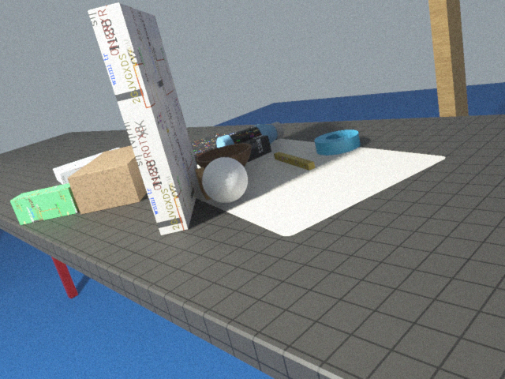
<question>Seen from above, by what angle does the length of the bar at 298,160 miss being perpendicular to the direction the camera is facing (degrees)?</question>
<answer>66°</answer>
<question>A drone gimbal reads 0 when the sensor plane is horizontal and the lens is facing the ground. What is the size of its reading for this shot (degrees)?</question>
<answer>72°</answer>
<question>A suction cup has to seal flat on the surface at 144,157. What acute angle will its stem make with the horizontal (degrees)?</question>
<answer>0°</answer>
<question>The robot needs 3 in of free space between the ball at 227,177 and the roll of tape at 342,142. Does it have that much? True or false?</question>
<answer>True</answer>
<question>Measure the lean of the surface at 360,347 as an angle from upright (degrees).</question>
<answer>90°</answer>
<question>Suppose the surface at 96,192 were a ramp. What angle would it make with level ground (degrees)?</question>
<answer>90°</answer>
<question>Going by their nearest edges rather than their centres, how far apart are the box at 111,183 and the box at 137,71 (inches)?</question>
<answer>2 in</answer>
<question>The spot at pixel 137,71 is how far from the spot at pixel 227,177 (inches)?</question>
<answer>6 in</answer>
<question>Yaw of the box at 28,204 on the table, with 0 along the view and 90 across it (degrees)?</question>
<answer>83°</answer>
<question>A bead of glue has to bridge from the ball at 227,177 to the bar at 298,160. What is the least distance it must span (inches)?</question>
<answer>4 in</answer>
